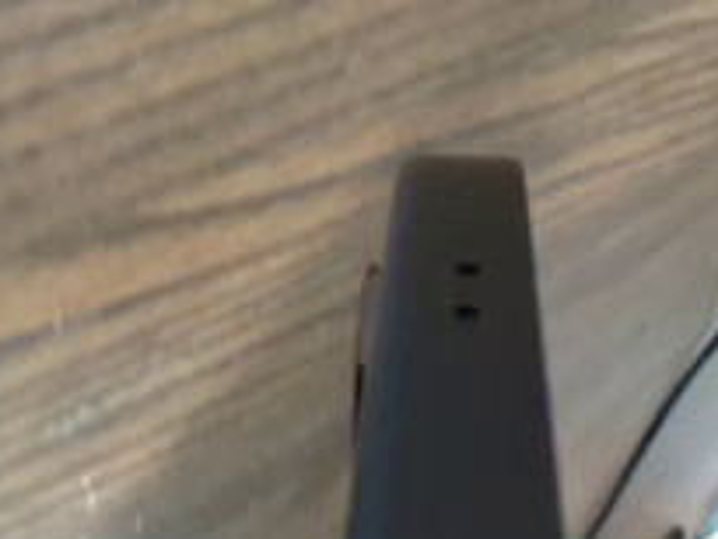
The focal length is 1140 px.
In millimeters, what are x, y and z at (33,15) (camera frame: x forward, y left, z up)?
(130, 37, 28)

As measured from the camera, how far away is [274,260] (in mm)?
193

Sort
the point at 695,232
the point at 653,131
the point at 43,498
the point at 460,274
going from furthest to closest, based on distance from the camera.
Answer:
the point at 695,232
the point at 653,131
the point at 43,498
the point at 460,274

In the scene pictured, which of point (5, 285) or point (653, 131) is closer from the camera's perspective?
point (5, 285)

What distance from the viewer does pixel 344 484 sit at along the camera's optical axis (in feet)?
0.857

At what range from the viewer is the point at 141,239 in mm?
163

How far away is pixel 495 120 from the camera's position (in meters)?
0.230

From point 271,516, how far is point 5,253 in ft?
0.372

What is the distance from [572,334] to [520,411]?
9.81 inches

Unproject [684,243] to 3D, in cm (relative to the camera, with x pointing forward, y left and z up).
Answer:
(37.8, -10.8, 0.8)

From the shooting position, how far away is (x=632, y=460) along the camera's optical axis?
477 millimetres

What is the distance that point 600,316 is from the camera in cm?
34.9

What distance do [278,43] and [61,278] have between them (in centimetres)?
4.6

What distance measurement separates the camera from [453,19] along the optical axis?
19.9 centimetres

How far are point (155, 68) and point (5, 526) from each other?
7.4 centimetres

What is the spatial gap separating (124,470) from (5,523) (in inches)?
0.93

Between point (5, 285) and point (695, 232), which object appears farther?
point (695, 232)

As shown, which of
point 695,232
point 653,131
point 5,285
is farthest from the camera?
point 695,232

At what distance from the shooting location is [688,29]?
287 mm

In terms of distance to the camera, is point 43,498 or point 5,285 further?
point 43,498

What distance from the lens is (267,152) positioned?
0.176 m

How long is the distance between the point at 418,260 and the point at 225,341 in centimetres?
9.0

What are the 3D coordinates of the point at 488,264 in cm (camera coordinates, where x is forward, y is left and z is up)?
(10.9, -1.2, 0.0)
